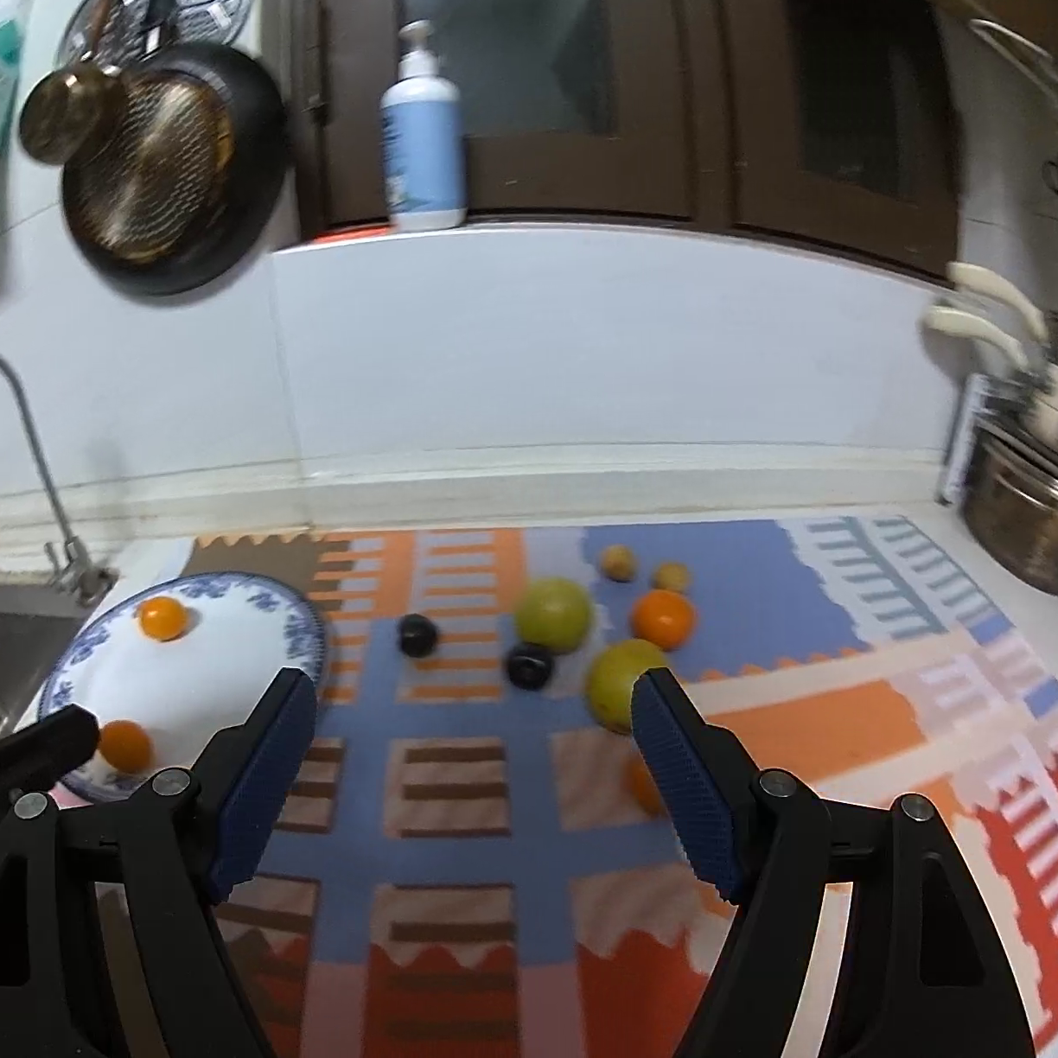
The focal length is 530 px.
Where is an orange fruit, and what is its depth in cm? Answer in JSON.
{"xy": [665, 619], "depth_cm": 30.2}
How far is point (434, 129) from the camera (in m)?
0.317
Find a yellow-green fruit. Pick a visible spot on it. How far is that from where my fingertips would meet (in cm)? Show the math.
Where the fingertips would meet: at (478, 674), depth ≈ 12.9 cm
Yellow-green fruit: at (612, 673), depth ≈ 25.2 cm
Forward = object depth - fingertip depth = 25.2 - 12.9 = 12.3 cm
Right of the fingertips ≈ 6.8 cm
Down from the fingertips ≈ 3.6 cm
Straight-line distance = √(forward² + right² + down²) = √(12.3² + 6.8² + 3.6²) = 14.5 cm
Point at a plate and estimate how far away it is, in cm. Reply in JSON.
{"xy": [251, 627], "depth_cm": 34.1}
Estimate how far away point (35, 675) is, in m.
0.318
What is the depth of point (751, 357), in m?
0.405
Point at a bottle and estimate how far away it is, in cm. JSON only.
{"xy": [424, 166], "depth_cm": 33.4}
